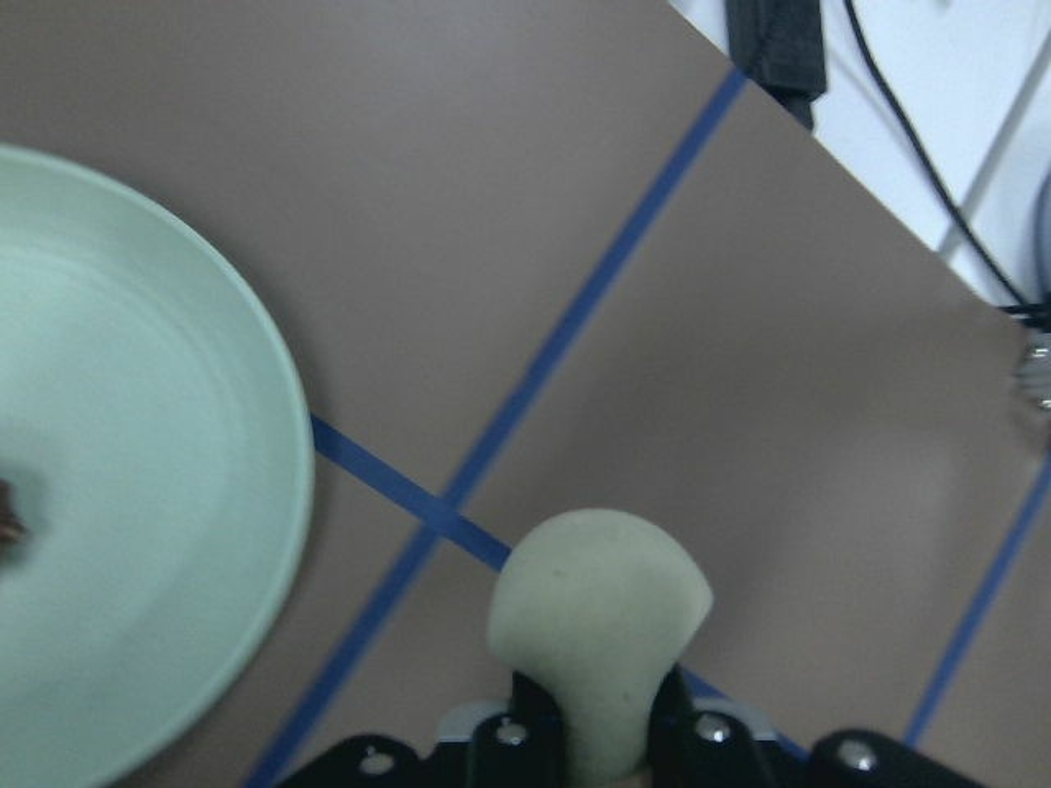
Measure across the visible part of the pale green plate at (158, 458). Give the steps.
Real size: about 17.0 cm
Edges: (156, 206), (156, 749)
Size in pixels = 749 - 206 = 543 px
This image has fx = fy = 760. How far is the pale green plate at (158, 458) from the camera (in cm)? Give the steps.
Distance = focal length * real size / size in pixels = 760 * 17.0 / 543 = 23.8 cm
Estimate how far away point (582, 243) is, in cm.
31.2
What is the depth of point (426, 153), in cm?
29.1
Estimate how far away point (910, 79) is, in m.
0.40
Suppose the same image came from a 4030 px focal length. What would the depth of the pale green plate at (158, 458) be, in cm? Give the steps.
Distance = focal length * real size / size in pixels = 4030 * 17.0 / 543 = 126.2 cm
